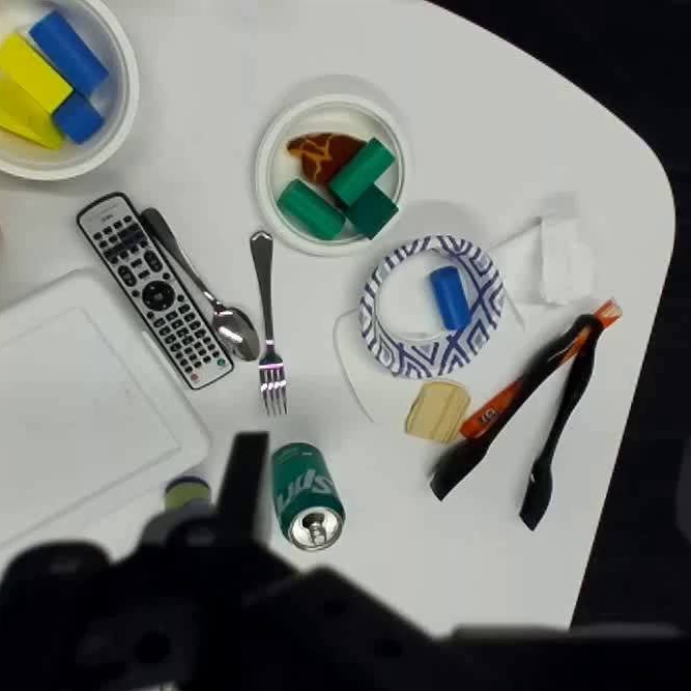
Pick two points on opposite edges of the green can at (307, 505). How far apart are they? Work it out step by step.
Actual size ≈ 11.8 cm
Opposite edges: (287, 444), (322, 548)
Apparent size = √((322 - 287)² + (548 - 444)²) = 110 px
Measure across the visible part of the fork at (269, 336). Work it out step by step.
Actual size ≈ 19.8 cm
Opposite edges: (261, 230), (275, 415)
Apparent size = √((275 - 261)² + (415 - 230)²) = 186 px
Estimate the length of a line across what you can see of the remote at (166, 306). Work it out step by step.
Actual size ≈ 20.4 cm
Opposite edges: (95, 201), (217, 380)
Apparent size = √((217 - 95)² + (380 - 201)²) = 217 px
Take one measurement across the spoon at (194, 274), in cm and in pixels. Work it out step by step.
Actual size ≈ 18.1 cm
Opposite edges: (145, 209), (257, 358)
Apparent size = √((257 - 145)² + (358 - 209)²) = 186 px
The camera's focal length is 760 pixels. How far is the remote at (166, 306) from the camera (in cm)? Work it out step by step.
Depth = focal length · actual size / apparent size = 760 · 20.4 / 217 = 71.4 cm
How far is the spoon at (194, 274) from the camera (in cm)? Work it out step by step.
Depth = focal length · actual size / apparent size = 760 · 18.1 / 186 = 74.0 cm
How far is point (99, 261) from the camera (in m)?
0.701
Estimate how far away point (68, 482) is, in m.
0.662
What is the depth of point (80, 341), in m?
0.610
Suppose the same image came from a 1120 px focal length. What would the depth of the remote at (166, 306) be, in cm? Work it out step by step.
Depth = focal length · actual size / apparent size = 1120 · 20.4 / 217 = 105.3 cm
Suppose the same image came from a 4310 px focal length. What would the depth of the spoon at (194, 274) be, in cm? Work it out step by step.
Depth = focal length · actual size / apparent size = 4310 · 18.1 / 186 = 419.4 cm
